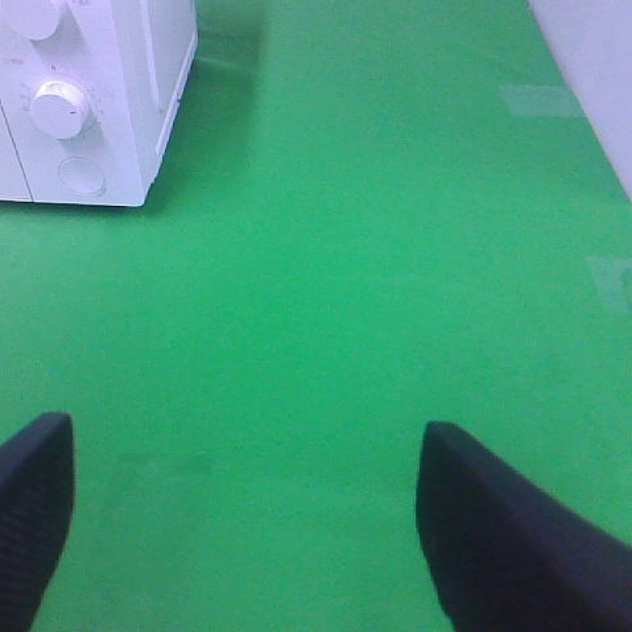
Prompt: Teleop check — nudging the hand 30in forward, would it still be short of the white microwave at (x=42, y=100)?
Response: no

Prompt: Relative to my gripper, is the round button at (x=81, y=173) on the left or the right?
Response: left

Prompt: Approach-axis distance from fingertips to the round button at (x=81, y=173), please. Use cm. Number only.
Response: 40.5

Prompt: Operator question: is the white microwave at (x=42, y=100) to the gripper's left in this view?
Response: yes

